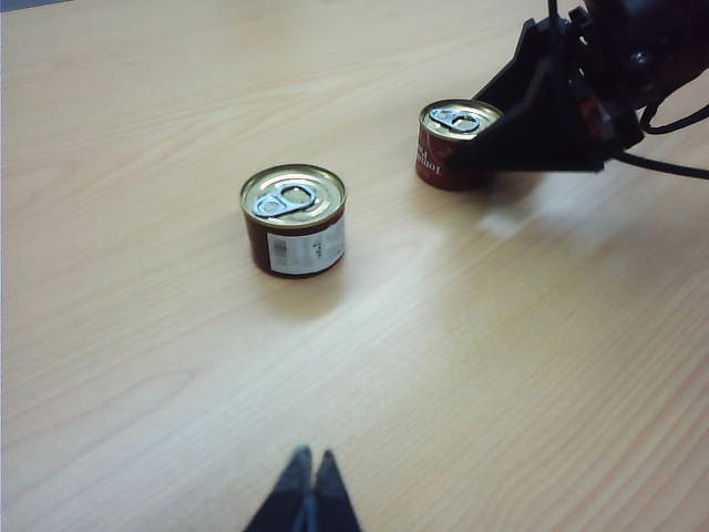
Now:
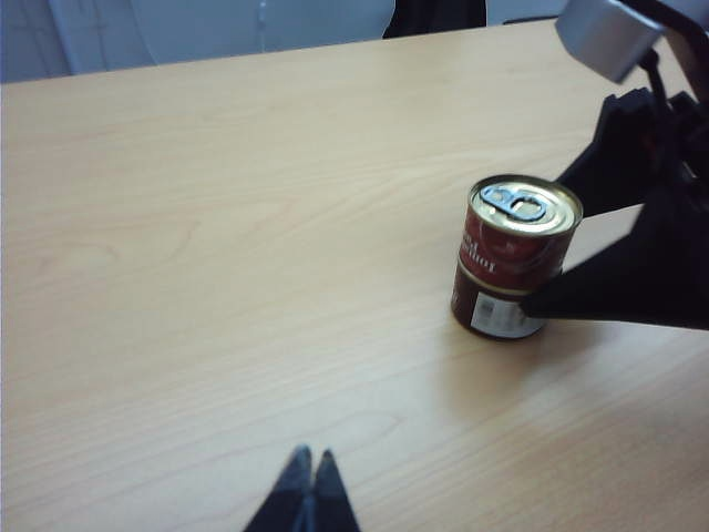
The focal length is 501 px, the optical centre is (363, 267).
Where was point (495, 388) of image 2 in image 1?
[299, 324]
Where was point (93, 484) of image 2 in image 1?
out of view
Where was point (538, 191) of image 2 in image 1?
moved
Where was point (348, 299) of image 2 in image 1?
[143, 262]
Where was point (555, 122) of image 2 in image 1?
[370, 51]
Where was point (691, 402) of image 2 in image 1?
[482, 301]
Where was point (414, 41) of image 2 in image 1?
out of view
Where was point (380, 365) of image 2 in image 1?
[178, 324]
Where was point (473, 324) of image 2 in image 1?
[273, 264]
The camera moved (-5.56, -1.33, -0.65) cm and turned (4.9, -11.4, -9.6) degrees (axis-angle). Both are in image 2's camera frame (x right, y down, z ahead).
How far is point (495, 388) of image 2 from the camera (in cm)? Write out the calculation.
Same point in image 1: (299, 324)
Lens distortion: small
Without the rotation = (299, 324) rotated by (-4.9, 11.4, 9.6) degrees = (386, 364)
Shift in x = 386 - 495 = -109 px
Pixels from centre = 386 - 363 = 23 px
Depth = (focal length * move right - pixels from centre * move ahead) / shift = (501 * (-5.56) - 23 * (-0.65)) / (-109) = (-2785.56 - (-14.95)) / (-109) = -2770.61 / (-109) = 25.4 cm
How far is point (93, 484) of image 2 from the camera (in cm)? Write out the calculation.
Same point in image 1: out of view, so can't triangulate
Depth: about 21.7 cm
